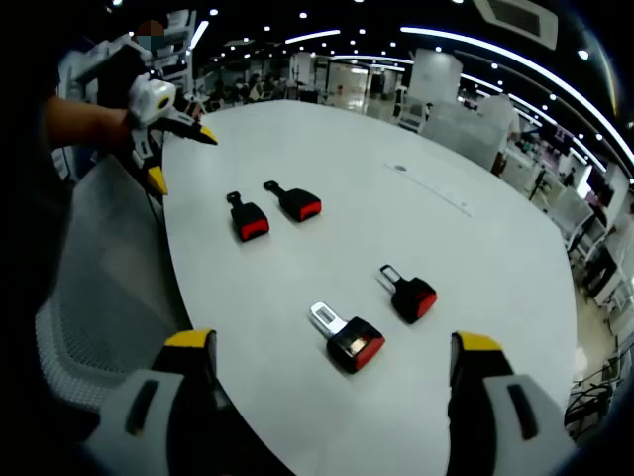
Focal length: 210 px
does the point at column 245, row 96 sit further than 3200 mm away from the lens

Yes

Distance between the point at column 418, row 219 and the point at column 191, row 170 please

Approximately 609 mm

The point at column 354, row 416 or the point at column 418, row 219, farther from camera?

The point at column 418, row 219

